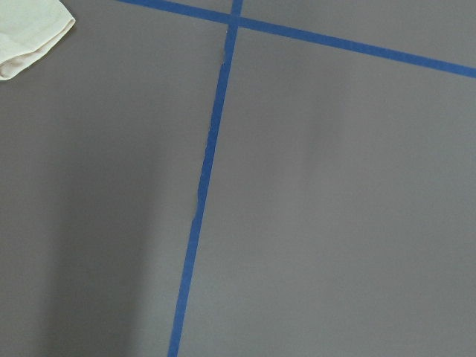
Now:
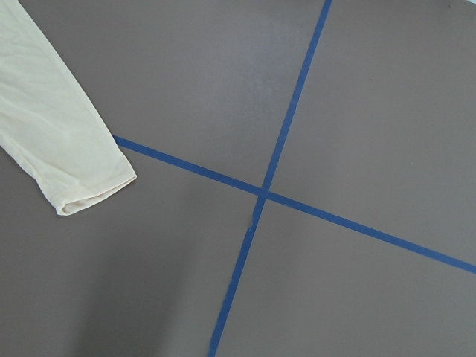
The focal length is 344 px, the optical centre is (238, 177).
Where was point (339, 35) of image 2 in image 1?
out of view
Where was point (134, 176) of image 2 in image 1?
[73, 20]
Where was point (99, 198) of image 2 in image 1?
[38, 54]
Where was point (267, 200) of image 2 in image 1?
[239, 28]
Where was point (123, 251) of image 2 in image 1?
[81, 111]
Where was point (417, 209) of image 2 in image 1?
[423, 15]
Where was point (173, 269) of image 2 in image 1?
[143, 123]
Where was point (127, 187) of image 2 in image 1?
[68, 35]
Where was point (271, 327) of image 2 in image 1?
[262, 170]
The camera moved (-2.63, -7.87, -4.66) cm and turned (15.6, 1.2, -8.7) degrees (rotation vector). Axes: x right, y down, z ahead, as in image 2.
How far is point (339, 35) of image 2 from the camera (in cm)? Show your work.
Same point in image 1: out of view, so can't triangulate
Depth by eye ≈ 48.8 cm
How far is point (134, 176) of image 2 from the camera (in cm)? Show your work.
Same point in image 1: (73, 20)
Lens distortion: small
With the camera's turn undone = (73, 20) rotated by (-15.6, -1.2, 8.7) degrees = (96, 101)
Disparity in y = 101 - 176 = -75 px
Pixels from centre = 101 - 177 = -76 px
Depth = (focal length * move down - pixels from centre * move ahead) / disparity = (344 * (-7.87) - (-76) * (-4.66)) / (-75) = (-2707.28 - 354.16) / (-75) = -3061.44 / (-75) = 40.8 cm
